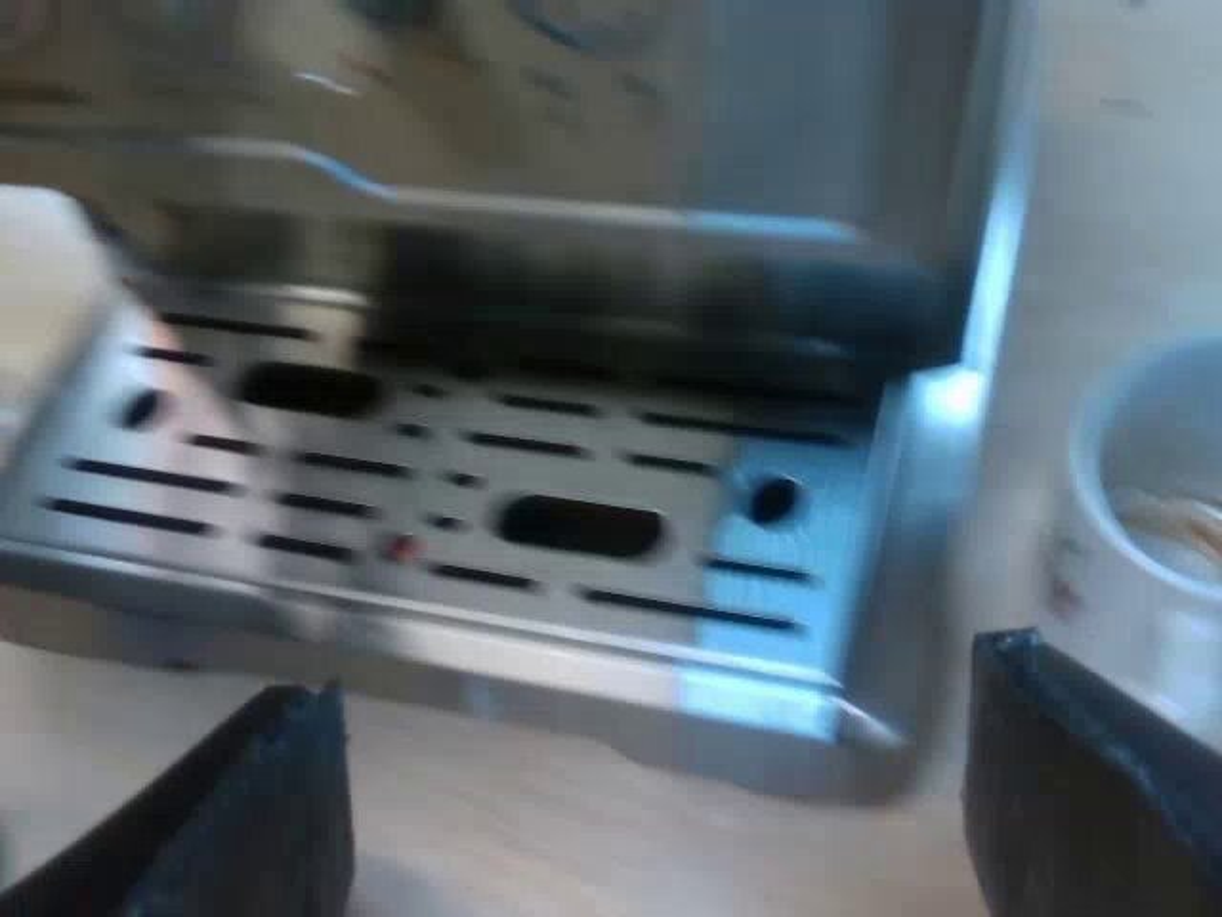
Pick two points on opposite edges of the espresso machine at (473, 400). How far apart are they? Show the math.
Physical span ≈ 33.1 cm
Edge pixels: (41, 400), (986, 400)
Span in the image = 986 - 41 = 945 px
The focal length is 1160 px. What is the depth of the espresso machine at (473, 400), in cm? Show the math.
Distance = focal length · physical span / span in the image = 1160 · 33.1 / 945 = 40.6 cm
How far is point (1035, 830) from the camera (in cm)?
9.8
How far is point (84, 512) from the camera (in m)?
0.399
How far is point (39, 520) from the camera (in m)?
0.396
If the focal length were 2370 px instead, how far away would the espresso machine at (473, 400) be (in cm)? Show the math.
Distance = focal length · physical span / span in the image = 2370 · 33.1 / 945 = 83.0 cm
